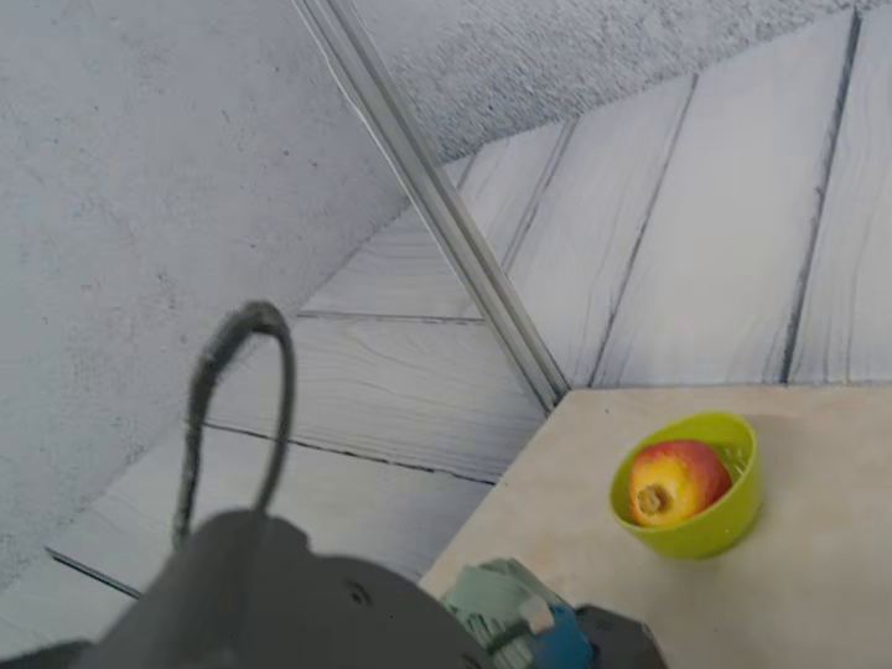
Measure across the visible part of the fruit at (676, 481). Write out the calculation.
Actual size ≈ 6.2 cm
Edges: (628, 493), (726, 470)
Size in pixels = √((726 - 628)² + (493 - 470)²) = 101 px
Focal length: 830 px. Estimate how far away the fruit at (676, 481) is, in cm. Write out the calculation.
Distance from the camera = focal length · actual size / size in pixels = 830 · 6.2 / 101 = 51.0 cm
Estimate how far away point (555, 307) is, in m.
0.78
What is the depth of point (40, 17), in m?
0.55
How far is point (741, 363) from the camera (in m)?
0.69
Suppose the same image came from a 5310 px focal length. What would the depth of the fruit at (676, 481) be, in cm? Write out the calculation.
Distance from the camera = focal length · actual size / size in pixels = 5310 · 6.2 / 101 = 326.0 cm
